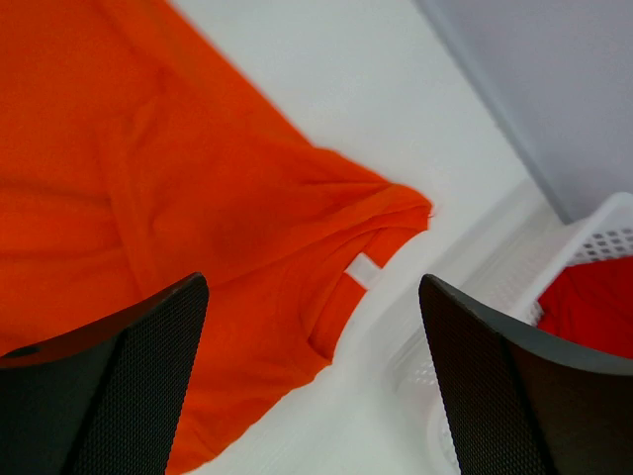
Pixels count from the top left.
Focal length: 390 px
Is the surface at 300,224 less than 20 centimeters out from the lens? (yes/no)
no
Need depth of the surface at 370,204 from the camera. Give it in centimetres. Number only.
36.4
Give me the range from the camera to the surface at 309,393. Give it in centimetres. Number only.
35.0
